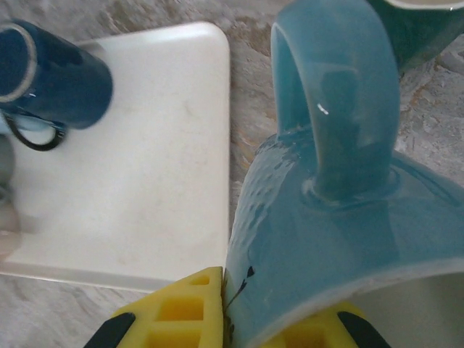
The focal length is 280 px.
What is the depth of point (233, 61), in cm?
28.2
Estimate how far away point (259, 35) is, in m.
0.28
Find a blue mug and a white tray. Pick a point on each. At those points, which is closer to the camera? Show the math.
Blue mug: pixel (56, 86), depth ≈ 25.9 cm
White tray: pixel (123, 208), depth ≈ 30.6 cm
Comparison: 25.9 < 30.6
Closer to the camera: blue mug
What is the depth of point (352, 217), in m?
0.06
